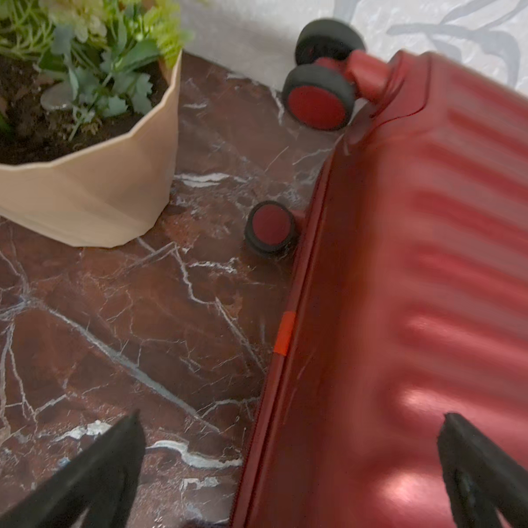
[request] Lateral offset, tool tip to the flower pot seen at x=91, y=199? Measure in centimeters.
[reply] Left: 14.1 cm.
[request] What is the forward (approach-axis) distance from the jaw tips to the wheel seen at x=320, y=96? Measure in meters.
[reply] 0.159 m.
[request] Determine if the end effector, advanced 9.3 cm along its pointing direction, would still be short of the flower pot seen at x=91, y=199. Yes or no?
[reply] Yes.
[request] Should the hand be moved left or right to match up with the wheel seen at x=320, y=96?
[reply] Right.
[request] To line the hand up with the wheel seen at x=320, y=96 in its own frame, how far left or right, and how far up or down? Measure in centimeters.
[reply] Right: 2.0 cm / up: 9.2 cm.
